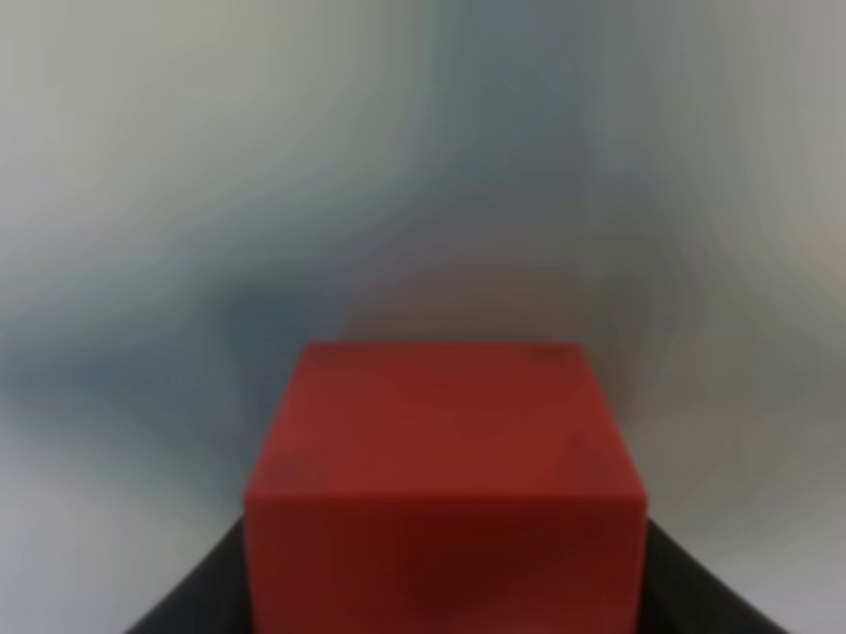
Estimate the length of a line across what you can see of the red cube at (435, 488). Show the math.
Physical size ≈ 4.3 cm
Endpoints: (247, 488), (643, 488)
Size in pixels = 643 − 247 = 396 px
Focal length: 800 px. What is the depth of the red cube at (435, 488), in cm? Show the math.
Distance from the camera = focal length × physical size / size in pixels = 800 × 4.3 / 396 = 8.7 cm
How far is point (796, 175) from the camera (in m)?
0.109
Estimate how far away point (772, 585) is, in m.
0.138
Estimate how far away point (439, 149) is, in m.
0.110
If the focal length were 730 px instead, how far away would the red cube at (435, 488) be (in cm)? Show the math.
Distance from the camera = focal length × physical size / size in pixels = 730 × 4.3 / 396 = 7.9 cm
